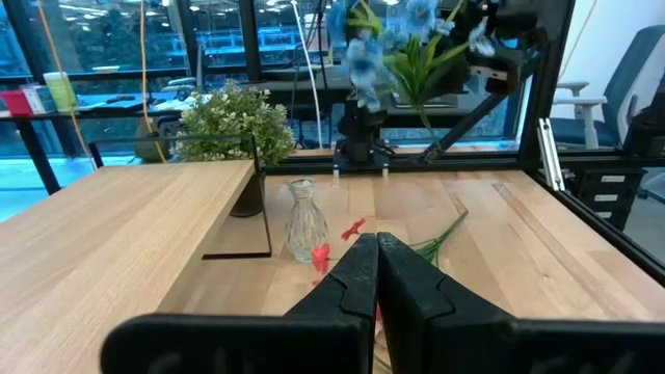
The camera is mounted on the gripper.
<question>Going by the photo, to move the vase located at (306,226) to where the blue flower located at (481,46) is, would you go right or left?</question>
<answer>right</answer>
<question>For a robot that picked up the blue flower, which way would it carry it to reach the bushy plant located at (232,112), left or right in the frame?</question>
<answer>left</answer>
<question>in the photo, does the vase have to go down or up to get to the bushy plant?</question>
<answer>up</answer>
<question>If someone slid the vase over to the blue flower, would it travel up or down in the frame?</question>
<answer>up</answer>
